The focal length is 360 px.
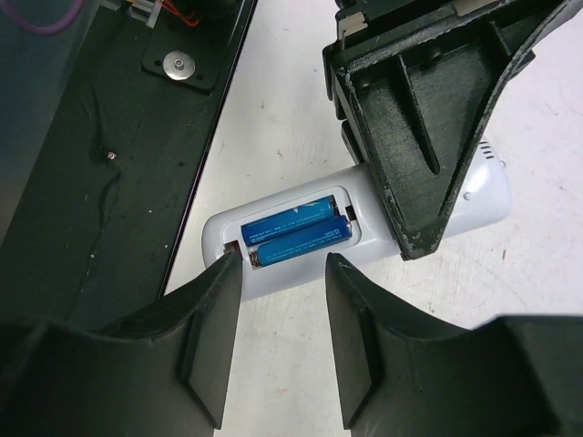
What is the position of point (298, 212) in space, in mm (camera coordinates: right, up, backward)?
(4, 2, -159)

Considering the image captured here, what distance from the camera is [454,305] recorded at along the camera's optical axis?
38.5 cm

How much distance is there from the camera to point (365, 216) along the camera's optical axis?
0.510 ft

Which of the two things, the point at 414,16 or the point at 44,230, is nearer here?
the point at 414,16

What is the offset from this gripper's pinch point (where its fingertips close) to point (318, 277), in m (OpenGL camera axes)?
(0.016, -0.009, -0.015)

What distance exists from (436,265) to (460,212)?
0.844 ft

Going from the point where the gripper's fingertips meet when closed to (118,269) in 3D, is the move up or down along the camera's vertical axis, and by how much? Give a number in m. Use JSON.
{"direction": "down", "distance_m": 0.028}

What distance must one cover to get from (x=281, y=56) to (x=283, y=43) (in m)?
0.017

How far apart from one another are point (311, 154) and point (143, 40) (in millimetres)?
196

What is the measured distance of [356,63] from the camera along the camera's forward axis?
136mm

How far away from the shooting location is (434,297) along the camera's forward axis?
0.381m

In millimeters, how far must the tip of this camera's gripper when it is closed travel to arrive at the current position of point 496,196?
95

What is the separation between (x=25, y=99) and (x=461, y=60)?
1.147ft

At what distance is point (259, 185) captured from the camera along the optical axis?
0.353 meters

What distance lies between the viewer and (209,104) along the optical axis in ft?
1.155

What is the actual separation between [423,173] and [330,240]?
0.155 feet

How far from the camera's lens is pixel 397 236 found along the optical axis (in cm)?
14.7

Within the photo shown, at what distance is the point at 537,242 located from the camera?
421 mm

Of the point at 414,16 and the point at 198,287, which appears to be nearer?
the point at 198,287

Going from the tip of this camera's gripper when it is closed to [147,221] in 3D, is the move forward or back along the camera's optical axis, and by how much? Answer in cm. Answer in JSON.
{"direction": "forward", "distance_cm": 17.6}

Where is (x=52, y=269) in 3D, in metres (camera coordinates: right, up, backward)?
(-0.201, -0.045, -0.301)

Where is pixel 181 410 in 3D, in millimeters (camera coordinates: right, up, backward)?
(-21, -38, -70)

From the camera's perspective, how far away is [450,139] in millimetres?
144

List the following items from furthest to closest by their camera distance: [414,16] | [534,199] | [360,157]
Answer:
[534,199] > [360,157] > [414,16]

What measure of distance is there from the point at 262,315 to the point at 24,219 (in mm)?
222

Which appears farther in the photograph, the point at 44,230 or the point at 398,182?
the point at 44,230

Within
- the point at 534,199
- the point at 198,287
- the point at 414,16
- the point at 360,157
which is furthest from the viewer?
the point at 534,199
